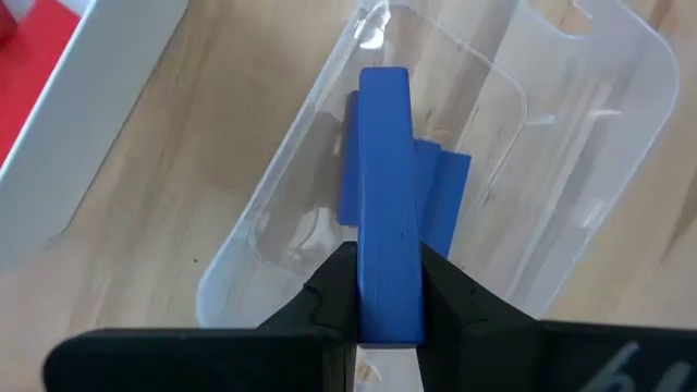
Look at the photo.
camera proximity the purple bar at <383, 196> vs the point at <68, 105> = purple bar at <383, 196>
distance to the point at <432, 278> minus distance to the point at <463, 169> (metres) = -0.127
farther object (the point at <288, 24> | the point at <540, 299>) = point at <540, 299>
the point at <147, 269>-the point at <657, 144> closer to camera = point at <147, 269>
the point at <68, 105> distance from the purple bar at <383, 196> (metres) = 0.123
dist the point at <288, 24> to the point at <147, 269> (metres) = 0.162
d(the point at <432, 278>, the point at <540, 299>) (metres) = 0.224
